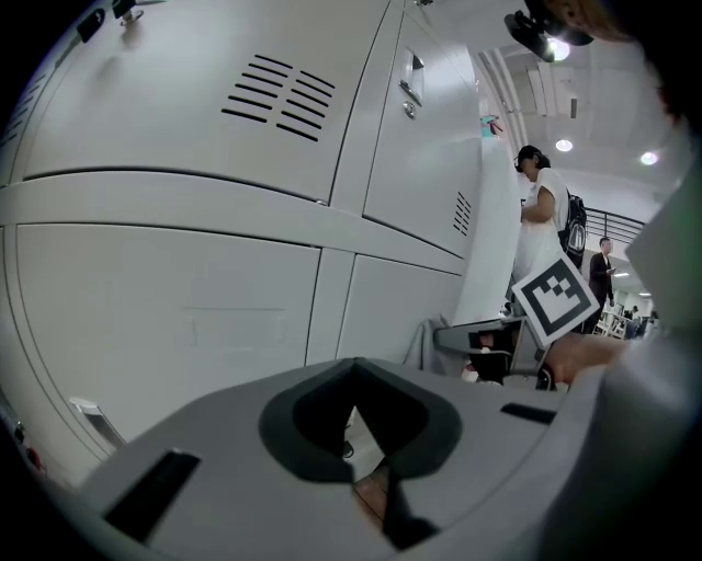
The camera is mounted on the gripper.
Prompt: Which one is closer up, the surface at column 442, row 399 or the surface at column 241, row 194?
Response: surface at column 442, row 399

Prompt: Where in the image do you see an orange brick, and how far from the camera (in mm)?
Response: can't see any orange brick

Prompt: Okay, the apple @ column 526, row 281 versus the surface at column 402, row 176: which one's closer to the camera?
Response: apple not found

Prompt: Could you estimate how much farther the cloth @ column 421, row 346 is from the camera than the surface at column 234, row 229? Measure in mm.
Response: 153

